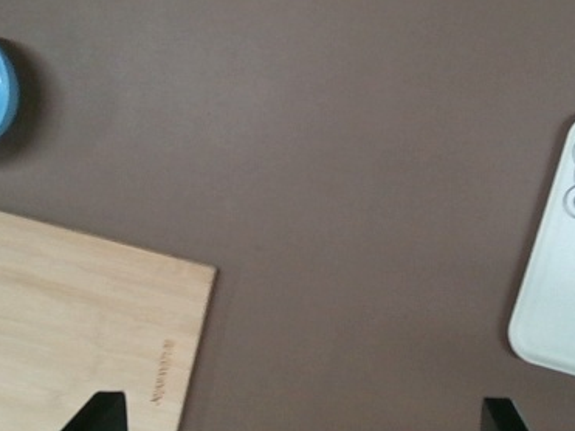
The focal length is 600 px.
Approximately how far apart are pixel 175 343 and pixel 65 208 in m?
0.182

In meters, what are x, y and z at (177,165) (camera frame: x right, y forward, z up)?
(-0.112, 0.632, 0.052)

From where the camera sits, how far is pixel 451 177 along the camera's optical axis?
60.3cm

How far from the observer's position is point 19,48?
643 mm

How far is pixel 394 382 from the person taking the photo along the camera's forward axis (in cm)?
62.4

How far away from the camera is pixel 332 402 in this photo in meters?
0.633

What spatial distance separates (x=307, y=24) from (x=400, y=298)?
0.297 m

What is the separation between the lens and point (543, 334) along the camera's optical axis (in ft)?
1.965

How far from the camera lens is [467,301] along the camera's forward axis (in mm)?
610

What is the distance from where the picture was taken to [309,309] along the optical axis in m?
0.628

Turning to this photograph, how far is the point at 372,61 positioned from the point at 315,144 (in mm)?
103

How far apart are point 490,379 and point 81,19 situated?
0.564 m

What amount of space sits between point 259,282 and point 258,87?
7.92 inches

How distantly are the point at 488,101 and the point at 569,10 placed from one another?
0.123 metres

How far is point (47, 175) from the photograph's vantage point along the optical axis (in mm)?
649

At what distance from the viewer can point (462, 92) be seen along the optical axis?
59.5cm

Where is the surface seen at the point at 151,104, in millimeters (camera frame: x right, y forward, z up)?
(-139, 631, 114)

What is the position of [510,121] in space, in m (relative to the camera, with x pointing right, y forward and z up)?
(0.227, 0.592, 0.096)
